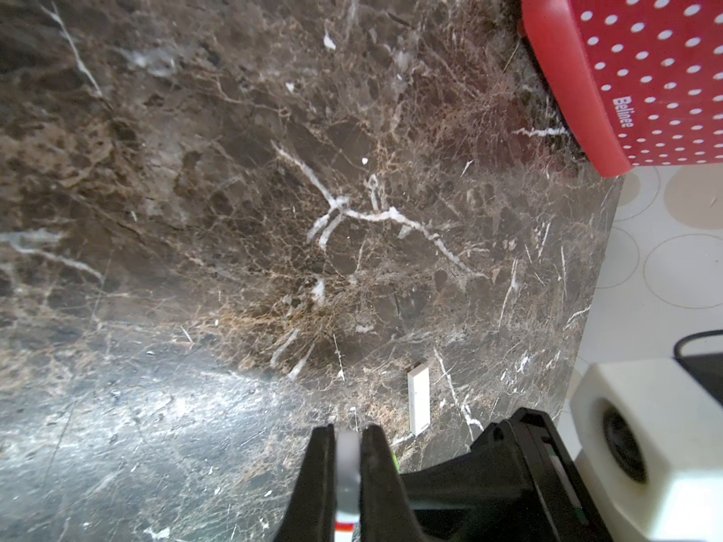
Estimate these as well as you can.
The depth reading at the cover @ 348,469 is 8.1 cm.
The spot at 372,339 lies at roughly 21.3 cm from the camera.
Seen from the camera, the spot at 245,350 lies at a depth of 15.6 cm.
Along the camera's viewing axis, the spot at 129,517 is 13.6 cm out.
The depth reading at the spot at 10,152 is 9.2 cm.
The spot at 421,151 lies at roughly 20.7 cm from the camera.
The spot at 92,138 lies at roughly 10.3 cm from the camera.
